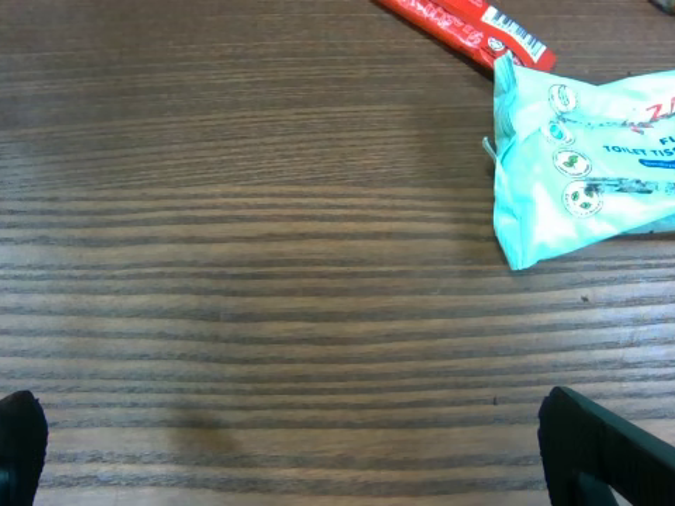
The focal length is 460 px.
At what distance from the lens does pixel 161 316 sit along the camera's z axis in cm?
16.4

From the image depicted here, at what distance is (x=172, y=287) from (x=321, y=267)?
0.187 ft

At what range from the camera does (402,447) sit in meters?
0.17

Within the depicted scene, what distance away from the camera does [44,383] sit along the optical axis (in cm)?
15.1

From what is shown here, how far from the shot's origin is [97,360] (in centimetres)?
15.6

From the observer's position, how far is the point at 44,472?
8.3cm

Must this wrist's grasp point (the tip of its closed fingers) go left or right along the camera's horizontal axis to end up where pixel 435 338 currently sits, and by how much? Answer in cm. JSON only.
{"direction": "right", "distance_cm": 4.5}

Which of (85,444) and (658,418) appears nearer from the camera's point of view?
(85,444)

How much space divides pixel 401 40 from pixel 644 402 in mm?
184

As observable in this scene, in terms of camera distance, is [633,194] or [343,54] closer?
[633,194]

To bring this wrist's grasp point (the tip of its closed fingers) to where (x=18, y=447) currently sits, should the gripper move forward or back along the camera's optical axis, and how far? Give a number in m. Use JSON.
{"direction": "back", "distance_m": 0.019}

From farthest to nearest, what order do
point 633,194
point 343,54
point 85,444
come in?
1. point 343,54
2. point 633,194
3. point 85,444

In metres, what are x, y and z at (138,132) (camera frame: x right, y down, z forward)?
(-0.081, -0.049, 0.181)

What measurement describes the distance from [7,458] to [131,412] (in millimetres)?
85

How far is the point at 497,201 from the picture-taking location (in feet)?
0.60

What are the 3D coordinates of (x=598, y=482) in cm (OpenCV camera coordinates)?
(4.2, 3.7, 7.6)

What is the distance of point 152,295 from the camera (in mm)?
165

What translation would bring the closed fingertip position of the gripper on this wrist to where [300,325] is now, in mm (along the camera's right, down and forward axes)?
(-6, -7, 77)

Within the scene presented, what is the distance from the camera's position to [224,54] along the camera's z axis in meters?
0.20

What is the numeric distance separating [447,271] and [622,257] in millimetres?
78

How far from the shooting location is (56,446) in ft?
0.29

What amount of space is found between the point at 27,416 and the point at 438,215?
15.7 cm

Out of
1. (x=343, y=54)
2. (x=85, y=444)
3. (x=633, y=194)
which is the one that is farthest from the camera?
(x=343, y=54)

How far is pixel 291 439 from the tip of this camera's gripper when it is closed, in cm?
7.4

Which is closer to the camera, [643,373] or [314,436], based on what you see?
[314,436]

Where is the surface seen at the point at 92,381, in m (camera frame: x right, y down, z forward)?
(-0.087, 0.045, 0.154)
